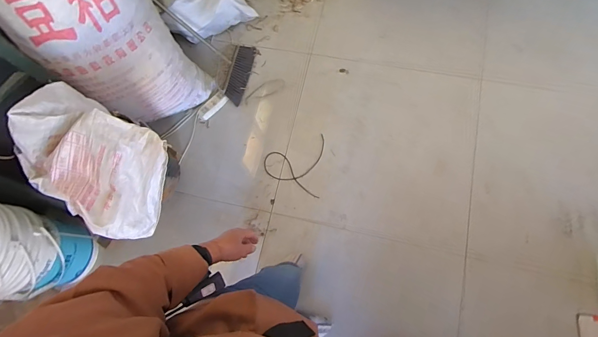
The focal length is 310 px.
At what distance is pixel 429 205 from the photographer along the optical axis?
1391 millimetres

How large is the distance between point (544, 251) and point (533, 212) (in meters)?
0.163

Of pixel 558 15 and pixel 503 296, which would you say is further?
pixel 558 15

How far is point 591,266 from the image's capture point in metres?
1.268

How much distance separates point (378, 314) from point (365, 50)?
1.238m

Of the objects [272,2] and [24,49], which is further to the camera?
[272,2]

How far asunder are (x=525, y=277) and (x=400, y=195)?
2.000ft

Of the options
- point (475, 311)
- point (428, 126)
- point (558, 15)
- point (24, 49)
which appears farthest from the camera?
point (558, 15)

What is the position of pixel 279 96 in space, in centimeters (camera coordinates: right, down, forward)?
(-9.6, -35.8, 157.4)

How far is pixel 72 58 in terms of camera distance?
3.604ft

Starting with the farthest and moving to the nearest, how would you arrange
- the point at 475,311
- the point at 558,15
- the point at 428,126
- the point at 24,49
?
the point at 558,15 → the point at 428,126 → the point at 475,311 → the point at 24,49

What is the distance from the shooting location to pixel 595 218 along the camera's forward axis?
139.0cm

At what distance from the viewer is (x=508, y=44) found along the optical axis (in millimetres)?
1578

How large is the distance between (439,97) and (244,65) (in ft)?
3.152

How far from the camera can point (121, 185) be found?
0.952 metres

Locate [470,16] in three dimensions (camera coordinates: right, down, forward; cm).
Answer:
(87.0, -76.7, 159.2)

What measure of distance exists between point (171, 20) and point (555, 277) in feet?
6.594

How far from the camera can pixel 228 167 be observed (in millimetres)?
1511

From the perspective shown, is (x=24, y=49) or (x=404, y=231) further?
(x=404, y=231)

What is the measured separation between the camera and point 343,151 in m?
1.424

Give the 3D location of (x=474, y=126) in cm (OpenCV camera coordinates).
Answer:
(80.0, -18.9, 143.2)

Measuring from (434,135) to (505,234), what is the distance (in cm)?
51.5

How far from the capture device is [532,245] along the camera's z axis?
4.382 feet
